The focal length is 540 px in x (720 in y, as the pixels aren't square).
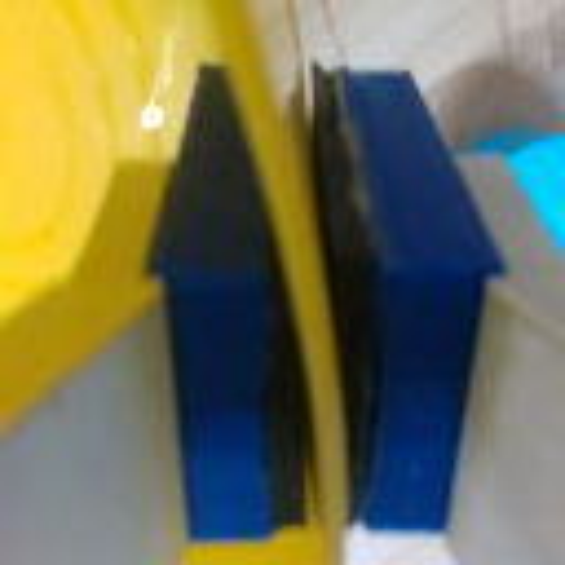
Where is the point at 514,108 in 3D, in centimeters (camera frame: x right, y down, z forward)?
(10.8, -6.1, 25.7)

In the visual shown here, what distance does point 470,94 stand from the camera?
0.831 ft

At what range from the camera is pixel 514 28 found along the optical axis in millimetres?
246

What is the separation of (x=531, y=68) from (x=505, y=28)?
19mm

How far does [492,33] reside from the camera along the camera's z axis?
245mm

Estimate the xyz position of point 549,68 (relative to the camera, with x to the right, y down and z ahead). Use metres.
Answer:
(0.121, -0.073, 0.251)

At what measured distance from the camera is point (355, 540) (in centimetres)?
31.8

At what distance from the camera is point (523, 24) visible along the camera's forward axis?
0.245m

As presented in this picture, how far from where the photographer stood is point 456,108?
10.03 inches

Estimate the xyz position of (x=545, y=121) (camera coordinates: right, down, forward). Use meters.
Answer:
(0.124, -0.056, 0.260)

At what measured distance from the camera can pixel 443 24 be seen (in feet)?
0.796

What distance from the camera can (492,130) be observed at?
0.260 metres

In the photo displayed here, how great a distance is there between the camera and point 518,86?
25.4 cm
